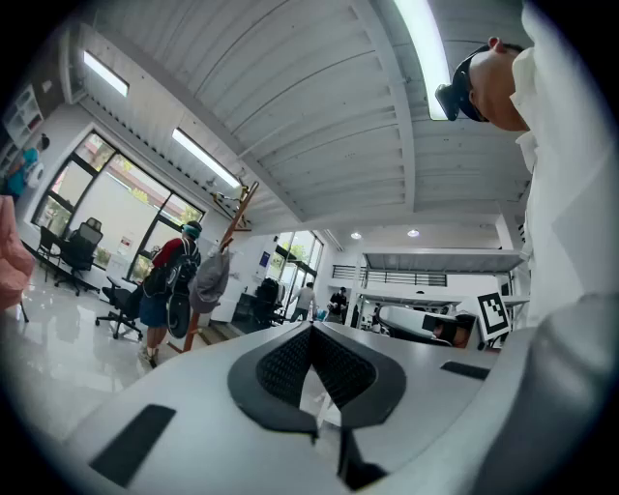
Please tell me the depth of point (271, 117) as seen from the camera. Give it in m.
Close to 1.316 metres.
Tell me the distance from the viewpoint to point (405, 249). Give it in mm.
I'd estimate 1367 millimetres.
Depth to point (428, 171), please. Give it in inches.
Estimated at 56.6 inches.
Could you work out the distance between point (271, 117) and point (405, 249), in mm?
Straight line: 2107 millimetres.
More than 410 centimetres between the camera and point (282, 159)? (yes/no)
No.
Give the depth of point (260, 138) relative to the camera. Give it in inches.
Maybe 63.1 inches.
